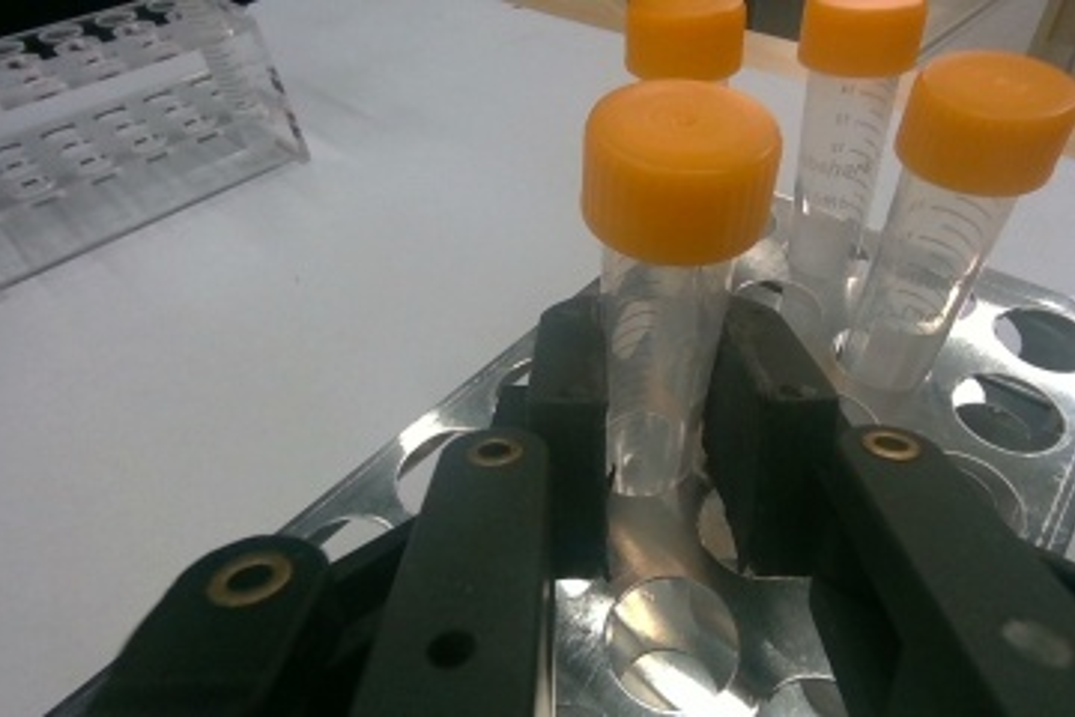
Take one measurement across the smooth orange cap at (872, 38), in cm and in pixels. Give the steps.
Physical span ≈ 2.0 cm
Opposite edges: (801, 38), (921, 38)
Span in pixels = 921 - 801 = 120 px
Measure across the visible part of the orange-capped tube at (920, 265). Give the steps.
Physical span ≈ 5.8 cm
Opposite edges: (867, 383), (1017, 54)
Span in pixels = √((1017 - 867)² + (383 - 54)²) = 362 px
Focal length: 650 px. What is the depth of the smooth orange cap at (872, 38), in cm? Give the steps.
Depth = focal length × physical span / span in pixels = 650 × 2.0 / 120 = 10.8 cm
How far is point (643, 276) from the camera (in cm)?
7.5
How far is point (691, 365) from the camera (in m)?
0.085
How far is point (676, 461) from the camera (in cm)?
9.4
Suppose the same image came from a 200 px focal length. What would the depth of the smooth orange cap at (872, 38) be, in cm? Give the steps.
Depth = focal length × physical span / span in pixels = 200 × 2.0 / 120 = 3.3 cm
